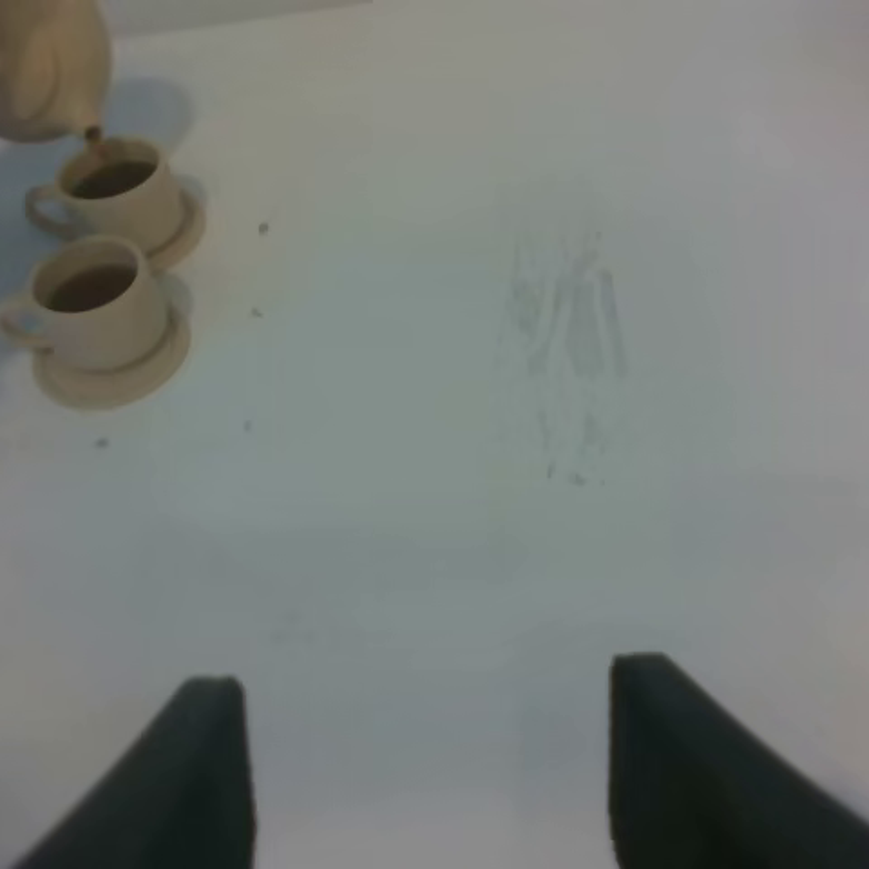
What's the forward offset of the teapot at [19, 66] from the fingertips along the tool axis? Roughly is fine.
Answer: Something like 41 centimeters.
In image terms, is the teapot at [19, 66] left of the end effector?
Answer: yes
